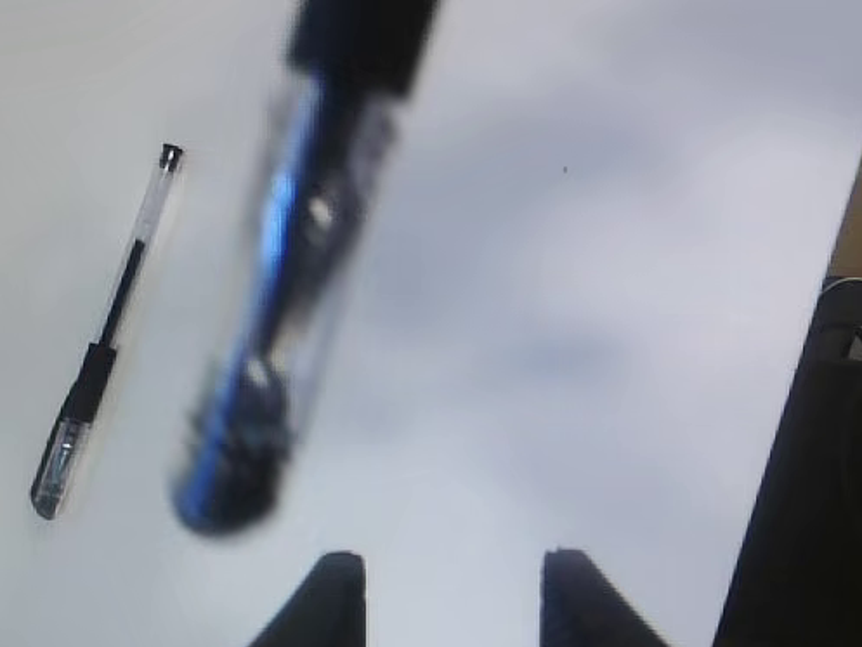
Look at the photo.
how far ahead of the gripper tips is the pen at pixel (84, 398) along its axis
20.0 cm
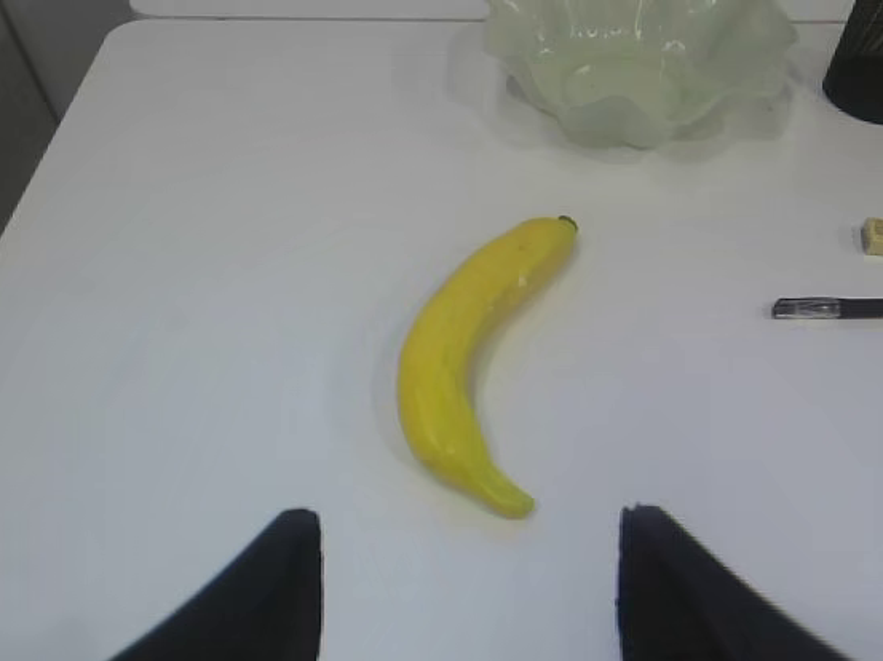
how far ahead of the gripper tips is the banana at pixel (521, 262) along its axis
32.6 cm
